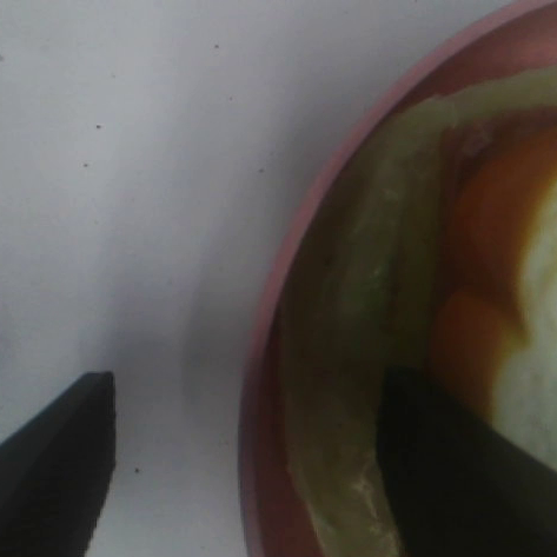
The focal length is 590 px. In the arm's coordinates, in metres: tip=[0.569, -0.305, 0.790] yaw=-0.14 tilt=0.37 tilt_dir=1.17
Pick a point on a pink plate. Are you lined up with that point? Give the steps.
Pink plate: pixel (265, 389)
Spot straight below the gripper: (230, 376)
Offset right in the picture ≈ 0.006 m
Offset up in the picture ≈ 0.002 m
Picture right, in the arm's axes = (cos(yaw), sin(yaw)) = (cos(-0.14), sin(-0.14)) = (0.990, -0.140)
Picture up, in the arm's axes = (-sin(yaw), cos(yaw)) = (0.140, 0.990)
Move = offset right · picture right + offset up · picture up = 0.006 · (0.990, -0.140) + 0.002 · (0.140, 0.990) = (0.006, 0.001) m
Goal = tip + move = (0.569, -0.305) + (0.006, 0.001) = (0.575, -0.304) m
Distance to move = √(0.006² + 0.001²) = 0.006 m
Lined up (within 0.02 m)? 0.006 < 0.02, so yes
